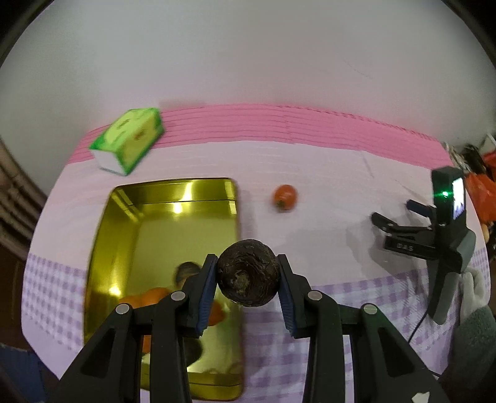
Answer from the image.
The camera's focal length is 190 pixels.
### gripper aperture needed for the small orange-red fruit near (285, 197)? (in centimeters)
3.3cm

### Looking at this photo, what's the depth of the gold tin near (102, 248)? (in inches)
7.3in

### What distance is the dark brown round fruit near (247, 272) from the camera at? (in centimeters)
9.8cm

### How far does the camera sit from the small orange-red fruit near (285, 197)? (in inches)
9.3in

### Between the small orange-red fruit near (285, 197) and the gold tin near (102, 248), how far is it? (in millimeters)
242mm

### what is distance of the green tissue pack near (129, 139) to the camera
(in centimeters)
26.4cm

